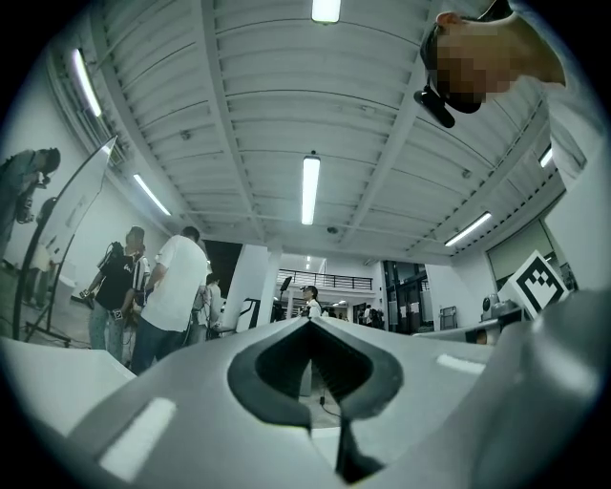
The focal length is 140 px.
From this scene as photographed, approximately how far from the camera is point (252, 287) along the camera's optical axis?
11.449 ft

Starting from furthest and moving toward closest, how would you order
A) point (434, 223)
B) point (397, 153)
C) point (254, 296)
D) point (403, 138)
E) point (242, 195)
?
point (254, 296), point (434, 223), point (242, 195), point (397, 153), point (403, 138)

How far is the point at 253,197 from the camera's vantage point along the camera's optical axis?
2319 millimetres

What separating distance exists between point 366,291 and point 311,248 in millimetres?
3966

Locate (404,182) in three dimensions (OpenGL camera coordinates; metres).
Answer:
(1.381, 0.874, -1.721)

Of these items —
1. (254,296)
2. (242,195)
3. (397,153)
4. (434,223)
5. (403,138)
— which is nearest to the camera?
(403,138)

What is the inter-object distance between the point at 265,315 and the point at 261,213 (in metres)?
1.968

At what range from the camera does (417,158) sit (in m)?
1.357

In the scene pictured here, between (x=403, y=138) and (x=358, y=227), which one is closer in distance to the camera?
(x=403, y=138)

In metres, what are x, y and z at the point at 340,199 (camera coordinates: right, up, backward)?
(0.530, 0.719, -2.194)

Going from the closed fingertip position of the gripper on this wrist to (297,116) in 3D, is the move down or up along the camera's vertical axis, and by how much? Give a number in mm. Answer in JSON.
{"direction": "up", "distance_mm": 1382}

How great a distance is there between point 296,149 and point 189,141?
151.2 centimetres

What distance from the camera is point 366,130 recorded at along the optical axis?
1.236 metres

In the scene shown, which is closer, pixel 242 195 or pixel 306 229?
pixel 242 195

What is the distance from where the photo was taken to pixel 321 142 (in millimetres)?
1444

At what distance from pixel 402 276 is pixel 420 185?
5.263 metres

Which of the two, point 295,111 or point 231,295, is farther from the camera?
point 231,295

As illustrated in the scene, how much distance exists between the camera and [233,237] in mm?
3212

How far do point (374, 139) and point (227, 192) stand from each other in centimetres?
237.0

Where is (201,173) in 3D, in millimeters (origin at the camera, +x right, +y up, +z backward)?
(-1701, 1151, -1881)

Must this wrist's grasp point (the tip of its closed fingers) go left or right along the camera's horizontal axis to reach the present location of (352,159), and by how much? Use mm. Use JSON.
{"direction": "right", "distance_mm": 557}

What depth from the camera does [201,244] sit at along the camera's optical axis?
378.6 cm

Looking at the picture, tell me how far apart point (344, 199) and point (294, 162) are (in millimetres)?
952

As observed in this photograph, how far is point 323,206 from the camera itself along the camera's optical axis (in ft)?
7.889

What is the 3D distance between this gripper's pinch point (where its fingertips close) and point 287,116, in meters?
1.779

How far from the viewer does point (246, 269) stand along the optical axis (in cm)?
334.3

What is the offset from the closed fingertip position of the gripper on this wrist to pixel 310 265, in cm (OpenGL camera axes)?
(15.3, -88.7, -602.0)
